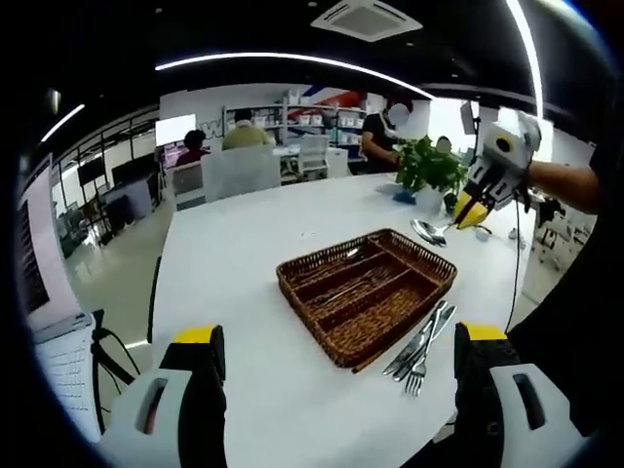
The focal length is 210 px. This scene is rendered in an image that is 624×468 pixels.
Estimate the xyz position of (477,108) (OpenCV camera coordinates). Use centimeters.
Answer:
(387.5, -349.3, 359.5)

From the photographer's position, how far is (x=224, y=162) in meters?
0.98

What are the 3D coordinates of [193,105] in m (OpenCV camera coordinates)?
(-3.040, -2.952, 3.029)

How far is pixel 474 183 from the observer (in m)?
0.24

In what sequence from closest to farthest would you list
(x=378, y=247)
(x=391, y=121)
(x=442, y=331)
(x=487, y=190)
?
(x=487, y=190), (x=442, y=331), (x=378, y=247), (x=391, y=121)

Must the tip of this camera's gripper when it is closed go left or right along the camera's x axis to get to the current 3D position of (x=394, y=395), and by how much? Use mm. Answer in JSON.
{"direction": "right", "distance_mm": 97}

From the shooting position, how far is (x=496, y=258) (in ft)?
1.77

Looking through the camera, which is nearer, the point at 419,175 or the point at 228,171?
the point at 419,175

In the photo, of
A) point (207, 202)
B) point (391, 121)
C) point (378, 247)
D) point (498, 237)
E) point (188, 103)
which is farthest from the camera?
point (188, 103)

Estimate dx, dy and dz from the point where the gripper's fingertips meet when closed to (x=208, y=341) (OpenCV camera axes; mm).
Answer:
(-58, -1, -46)

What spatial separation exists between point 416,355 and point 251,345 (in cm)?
28.7

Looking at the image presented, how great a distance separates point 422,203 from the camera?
88.2 cm

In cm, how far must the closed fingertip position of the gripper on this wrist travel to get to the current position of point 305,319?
24.0

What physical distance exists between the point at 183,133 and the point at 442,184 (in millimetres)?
2872

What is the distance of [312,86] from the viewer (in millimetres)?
4125

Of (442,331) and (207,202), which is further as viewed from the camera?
(207,202)

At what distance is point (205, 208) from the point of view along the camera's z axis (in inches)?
34.10

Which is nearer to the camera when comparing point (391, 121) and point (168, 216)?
point (391, 121)

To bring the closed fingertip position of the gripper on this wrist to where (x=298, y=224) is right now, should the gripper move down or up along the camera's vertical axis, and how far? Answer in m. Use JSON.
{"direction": "up", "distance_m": 0.103}

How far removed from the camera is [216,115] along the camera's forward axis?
3432 millimetres

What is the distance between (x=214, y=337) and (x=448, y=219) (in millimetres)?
923

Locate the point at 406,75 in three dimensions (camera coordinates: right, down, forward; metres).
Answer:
(1.879, -4.150, 3.709)

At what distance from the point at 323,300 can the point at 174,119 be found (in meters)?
2.96

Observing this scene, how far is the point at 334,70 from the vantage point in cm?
387.3

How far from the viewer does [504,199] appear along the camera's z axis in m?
0.21

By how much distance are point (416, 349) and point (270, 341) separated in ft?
0.84

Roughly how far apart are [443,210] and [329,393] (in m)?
0.93
